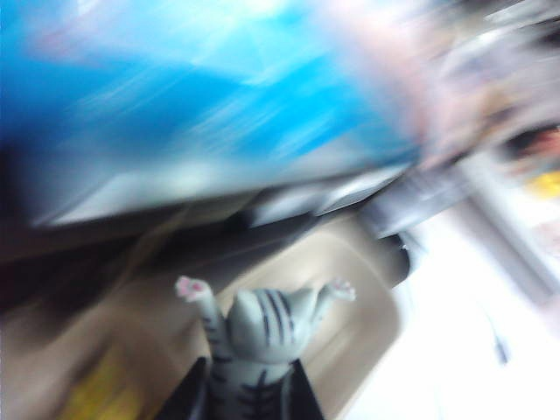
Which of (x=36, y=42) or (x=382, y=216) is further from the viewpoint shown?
(x=382, y=216)

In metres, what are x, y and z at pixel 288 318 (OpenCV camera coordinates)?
(0.000, 0.026, 0.094)

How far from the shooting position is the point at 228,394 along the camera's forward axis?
0.290 feet

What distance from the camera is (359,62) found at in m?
0.303

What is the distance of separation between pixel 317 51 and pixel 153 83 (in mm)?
138

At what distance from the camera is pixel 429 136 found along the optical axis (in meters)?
0.298

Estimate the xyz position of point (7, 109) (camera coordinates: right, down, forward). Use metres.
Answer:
(-0.105, -0.038, 0.149)

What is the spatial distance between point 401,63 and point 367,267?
0.174 m

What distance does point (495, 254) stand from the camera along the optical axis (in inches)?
22.71

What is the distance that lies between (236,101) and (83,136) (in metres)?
0.073

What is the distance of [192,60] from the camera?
7.32 inches

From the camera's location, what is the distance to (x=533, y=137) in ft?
1.950

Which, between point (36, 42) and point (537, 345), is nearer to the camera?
point (36, 42)

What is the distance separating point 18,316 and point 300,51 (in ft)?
0.702

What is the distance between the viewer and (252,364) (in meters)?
0.089

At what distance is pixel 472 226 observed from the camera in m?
0.593

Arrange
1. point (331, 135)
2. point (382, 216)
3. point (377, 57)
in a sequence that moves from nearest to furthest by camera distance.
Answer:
1. point (331, 135)
2. point (377, 57)
3. point (382, 216)
